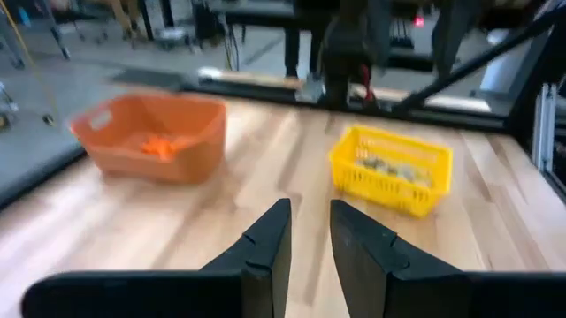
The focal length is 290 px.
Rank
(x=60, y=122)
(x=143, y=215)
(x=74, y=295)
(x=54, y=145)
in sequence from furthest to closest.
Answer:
(x=60, y=122) > (x=54, y=145) > (x=143, y=215) > (x=74, y=295)

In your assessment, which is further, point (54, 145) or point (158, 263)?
point (54, 145)

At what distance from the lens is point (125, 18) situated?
425.9 cm

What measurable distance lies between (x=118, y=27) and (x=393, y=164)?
5887 mm

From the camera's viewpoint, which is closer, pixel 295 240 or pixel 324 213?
pixel 295 240

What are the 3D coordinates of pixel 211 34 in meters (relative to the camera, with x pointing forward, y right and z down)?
(4.184, -1.082, -1.864)

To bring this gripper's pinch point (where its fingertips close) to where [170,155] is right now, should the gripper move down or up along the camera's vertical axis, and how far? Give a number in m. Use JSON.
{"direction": "up", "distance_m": 0.027}

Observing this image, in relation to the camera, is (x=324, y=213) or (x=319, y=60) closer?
(x=324, y=213)

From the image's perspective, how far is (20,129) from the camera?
2.19 metres

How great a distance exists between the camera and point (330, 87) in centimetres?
60.4

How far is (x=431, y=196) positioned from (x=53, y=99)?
3354 millimetres

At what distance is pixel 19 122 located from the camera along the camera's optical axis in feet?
7.47

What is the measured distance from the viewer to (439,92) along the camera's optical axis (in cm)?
54.7

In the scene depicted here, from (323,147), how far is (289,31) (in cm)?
57.5

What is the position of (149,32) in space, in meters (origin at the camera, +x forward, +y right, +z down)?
(4.187, -1.999, -1.911)

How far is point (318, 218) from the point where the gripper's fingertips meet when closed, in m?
0.27

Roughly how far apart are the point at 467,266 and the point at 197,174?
13.96 inches

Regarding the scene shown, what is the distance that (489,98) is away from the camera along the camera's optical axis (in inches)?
114.10

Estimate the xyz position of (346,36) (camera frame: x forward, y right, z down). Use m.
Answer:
(0.535, 0.114, -0.235)

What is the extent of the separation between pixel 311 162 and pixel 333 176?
0.240ft

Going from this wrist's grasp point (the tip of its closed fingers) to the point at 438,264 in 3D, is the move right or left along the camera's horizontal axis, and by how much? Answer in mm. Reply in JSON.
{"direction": "right", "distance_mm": 23}

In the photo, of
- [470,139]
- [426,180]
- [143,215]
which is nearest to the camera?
[143,215]

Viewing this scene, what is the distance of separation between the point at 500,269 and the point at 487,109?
1.477 feet

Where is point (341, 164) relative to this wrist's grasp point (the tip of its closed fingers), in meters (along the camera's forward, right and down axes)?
(0.269, 0.064, -0.015)

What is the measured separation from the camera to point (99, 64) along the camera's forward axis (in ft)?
11.36

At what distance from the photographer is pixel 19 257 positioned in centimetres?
31.2

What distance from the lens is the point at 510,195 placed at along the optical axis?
414 millimetres
